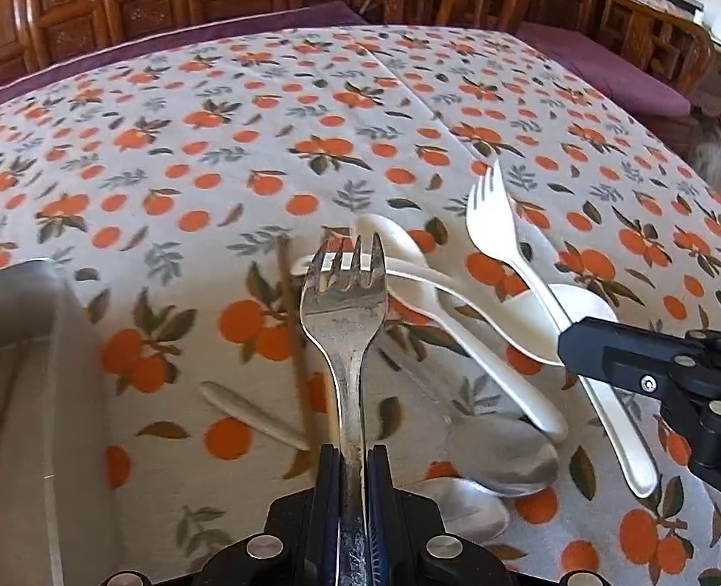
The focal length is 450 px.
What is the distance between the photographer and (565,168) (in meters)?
0.35

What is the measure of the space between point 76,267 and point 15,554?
0.18 m

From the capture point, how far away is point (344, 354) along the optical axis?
132mm

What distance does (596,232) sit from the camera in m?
0.30

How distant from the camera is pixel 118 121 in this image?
378mm

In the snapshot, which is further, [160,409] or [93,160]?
[93,160]

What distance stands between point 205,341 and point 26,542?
0.442 feet

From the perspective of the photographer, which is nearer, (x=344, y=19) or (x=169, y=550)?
(x=169, y=550)

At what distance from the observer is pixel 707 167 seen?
1.29 m

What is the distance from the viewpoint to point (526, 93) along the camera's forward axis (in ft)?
1.52

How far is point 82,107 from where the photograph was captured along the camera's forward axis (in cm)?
41.3

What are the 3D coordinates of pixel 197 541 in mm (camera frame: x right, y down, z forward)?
(-65, 97, 151)

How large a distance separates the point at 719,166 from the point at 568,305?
1726mm

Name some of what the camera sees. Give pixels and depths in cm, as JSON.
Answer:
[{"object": "metal fork", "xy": [347, 316], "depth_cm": 14.1}, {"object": "metal spoon", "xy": [502, 456], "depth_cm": 17.7}]

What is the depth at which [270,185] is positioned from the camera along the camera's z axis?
11.93 inches

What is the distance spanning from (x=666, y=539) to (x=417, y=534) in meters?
0.17

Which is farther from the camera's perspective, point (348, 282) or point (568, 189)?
point (568, 189)

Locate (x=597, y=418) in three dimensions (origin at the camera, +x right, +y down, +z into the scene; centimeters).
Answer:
(11.9, 6.0, 19.8)
